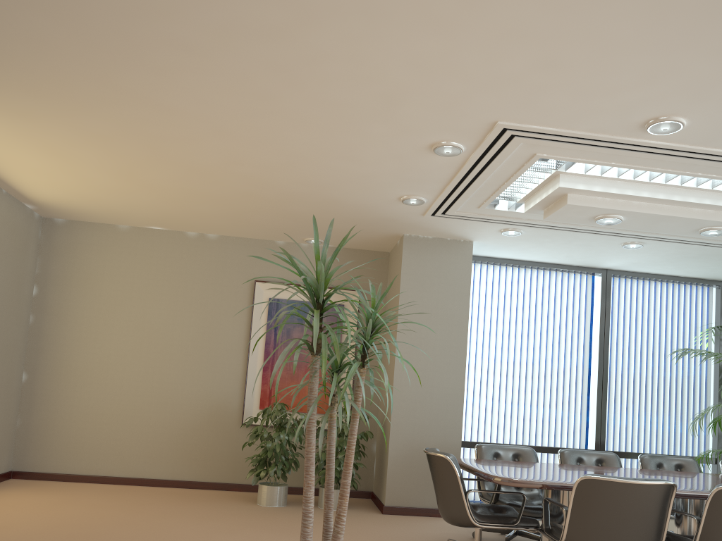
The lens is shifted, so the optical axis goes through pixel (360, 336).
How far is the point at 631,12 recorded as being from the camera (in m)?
2.79

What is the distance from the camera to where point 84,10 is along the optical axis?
122 inches

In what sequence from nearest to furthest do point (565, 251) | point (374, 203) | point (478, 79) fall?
1. point (478, 79)
2. point (374, 203)
3. point (565, 251)

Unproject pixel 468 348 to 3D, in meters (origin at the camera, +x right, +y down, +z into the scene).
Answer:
(1.32, 0.14, 7.65)

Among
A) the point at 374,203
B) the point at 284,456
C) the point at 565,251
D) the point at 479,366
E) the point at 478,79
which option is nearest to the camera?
the point at 478,79

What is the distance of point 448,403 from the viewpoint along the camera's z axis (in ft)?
22.2

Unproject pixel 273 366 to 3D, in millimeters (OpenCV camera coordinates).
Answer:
(-1053, 361, 7460)

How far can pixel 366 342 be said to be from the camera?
272cm

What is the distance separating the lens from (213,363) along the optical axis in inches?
292

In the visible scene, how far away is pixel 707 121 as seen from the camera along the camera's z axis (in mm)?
3759

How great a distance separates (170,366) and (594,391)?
518 cm

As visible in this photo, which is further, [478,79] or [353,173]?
[353,173]

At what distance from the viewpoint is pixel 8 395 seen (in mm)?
6819

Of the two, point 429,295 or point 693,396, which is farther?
point 693,396

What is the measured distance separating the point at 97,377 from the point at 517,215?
5.03 meters

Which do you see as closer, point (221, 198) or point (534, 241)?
point (221, 198)

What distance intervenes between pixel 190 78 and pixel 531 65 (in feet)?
6.45

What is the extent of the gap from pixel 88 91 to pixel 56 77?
202 millimetres

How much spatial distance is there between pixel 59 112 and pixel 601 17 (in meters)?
3.53

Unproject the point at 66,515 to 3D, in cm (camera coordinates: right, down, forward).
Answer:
(-257, 157, 542)

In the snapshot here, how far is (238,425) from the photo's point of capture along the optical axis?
7.40 metres

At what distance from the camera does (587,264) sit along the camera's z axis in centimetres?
765

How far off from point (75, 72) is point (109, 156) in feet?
4.76
